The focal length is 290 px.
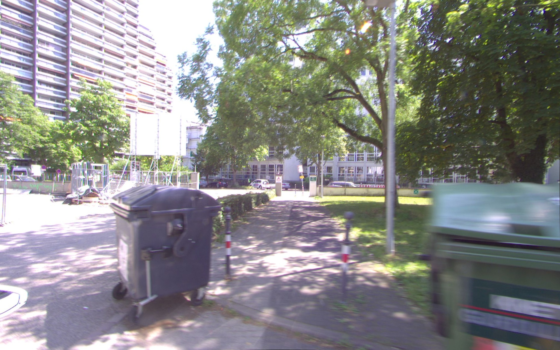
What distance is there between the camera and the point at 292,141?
62.2ft

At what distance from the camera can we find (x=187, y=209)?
3207mm

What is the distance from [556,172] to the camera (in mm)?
51156

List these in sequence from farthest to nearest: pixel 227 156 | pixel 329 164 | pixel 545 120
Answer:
pixel 329 164, pixel 227 156, pixel 545 120

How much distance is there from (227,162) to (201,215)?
4737 cm

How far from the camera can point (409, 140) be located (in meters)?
16.2

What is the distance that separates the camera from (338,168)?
56.7 metres

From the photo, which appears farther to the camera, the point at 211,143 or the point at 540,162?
the point at 211,143

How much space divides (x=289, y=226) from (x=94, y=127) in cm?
2712

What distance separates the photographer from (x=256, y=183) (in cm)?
4512

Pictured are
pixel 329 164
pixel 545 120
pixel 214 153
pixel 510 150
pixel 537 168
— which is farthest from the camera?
pixel 329 164

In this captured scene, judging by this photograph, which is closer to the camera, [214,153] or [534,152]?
[534,152]

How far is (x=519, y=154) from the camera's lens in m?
13.8

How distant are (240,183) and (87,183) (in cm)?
3433

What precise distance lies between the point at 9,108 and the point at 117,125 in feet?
45.3

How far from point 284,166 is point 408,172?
126 ft

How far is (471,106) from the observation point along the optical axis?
1409cm

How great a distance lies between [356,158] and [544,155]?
42.0 metres

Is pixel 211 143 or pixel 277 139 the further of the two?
pixel 211 143

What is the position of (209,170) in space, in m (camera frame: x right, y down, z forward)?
(-12.24, -1.67, 49.46)

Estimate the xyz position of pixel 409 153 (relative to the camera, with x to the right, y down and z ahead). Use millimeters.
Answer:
(7689, -1514, 17088)

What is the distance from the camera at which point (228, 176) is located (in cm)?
5881

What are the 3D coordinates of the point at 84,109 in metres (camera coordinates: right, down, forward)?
(-20.08, -6.93, 29.32)
